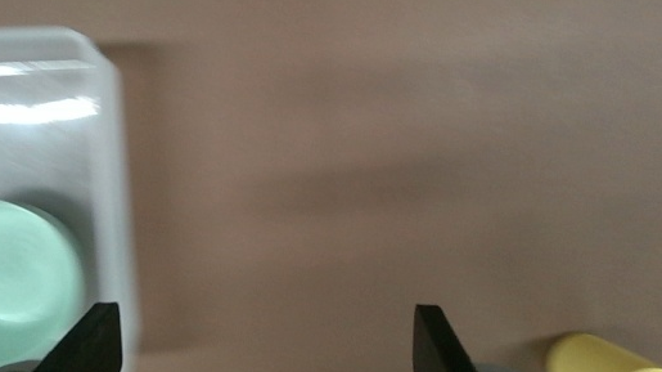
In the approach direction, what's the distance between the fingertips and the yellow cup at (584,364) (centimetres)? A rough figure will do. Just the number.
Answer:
24
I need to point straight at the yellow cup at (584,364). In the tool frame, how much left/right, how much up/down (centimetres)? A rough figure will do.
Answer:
right by 25; down by 14
